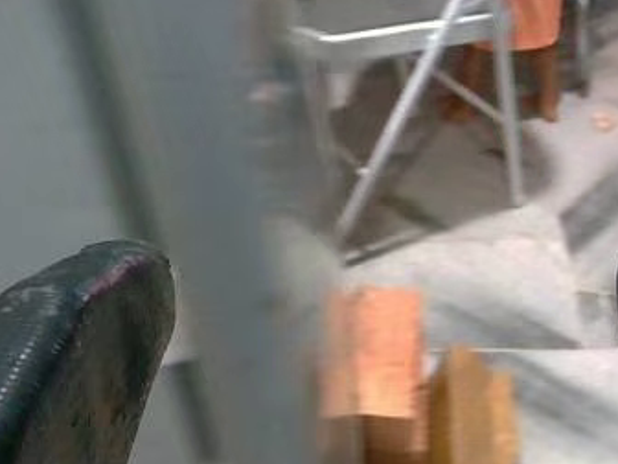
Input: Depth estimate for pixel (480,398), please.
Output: About 951 mm
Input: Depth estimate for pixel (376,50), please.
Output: About 1055 mm
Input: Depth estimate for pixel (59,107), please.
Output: About 201 mm
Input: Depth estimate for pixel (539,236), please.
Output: About 1262 mm
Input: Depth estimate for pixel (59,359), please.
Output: About 68 mm
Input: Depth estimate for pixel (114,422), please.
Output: About 83 mm
